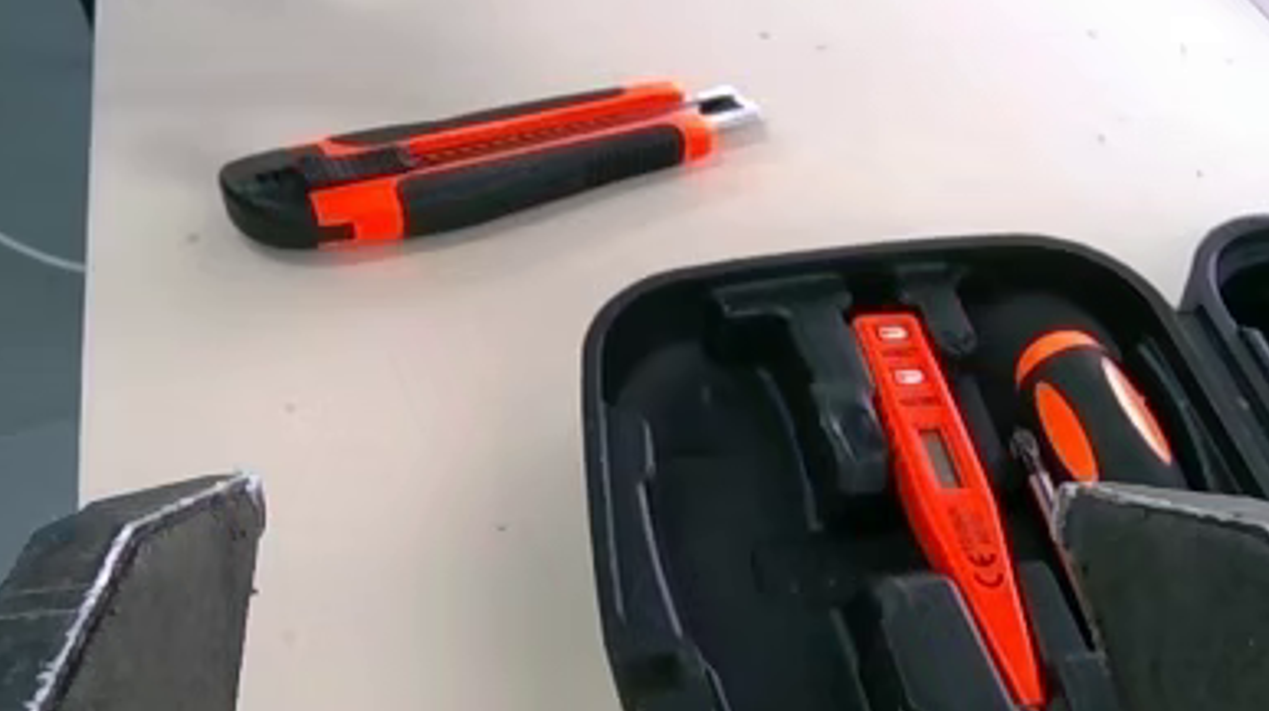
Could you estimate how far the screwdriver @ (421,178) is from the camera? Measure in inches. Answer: Close to 13.4 in.
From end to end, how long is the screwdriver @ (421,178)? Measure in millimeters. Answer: It's about 149 mm long.
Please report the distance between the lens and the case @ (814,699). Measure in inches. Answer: The camera is 10.1 in from the case @ (814,699).
